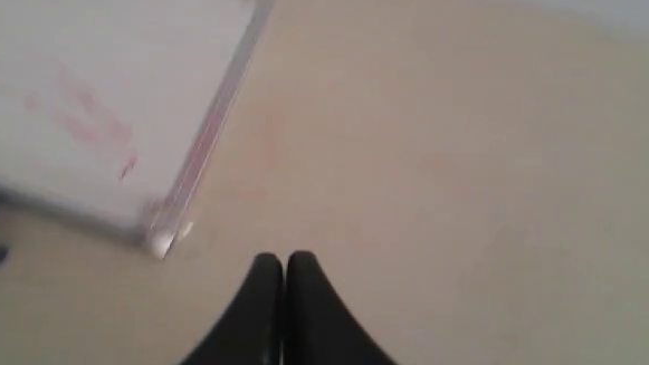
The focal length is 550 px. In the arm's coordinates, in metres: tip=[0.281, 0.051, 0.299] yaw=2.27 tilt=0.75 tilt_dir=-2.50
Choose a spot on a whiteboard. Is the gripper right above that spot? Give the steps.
Whiteboard: at (92, 57)
Going straight down, the gripper lands at: (255, 348)
Error right in the image ≈ -0.153 m
Error up in the image ≈ 0.244 m
Image right, in the arm's axes = (cos(yaw), sin(yaw)) = (cos(2.27), sin(2.27)) = (-0.644, 0.765)
Image up, in the arm's axes = (-sin(yaw), cos(yaw)) = (-0.765, -0.644)
Move = error right × image right + error up × image up = -0.153 × (-0.644, 0.765) + 0.244 × (-0.765, -0.644) = (-0.088, -0.274) m
Target = tip + move = (0.281, 0.051) + (-0.088, -0.274) = (0.193, -0.223) m
Distance to move = √((-0.088)² + (-0.274)²) = 0.288 m
Lined up (within 0.02 m)? 0.288 ≥ 0.02, so no
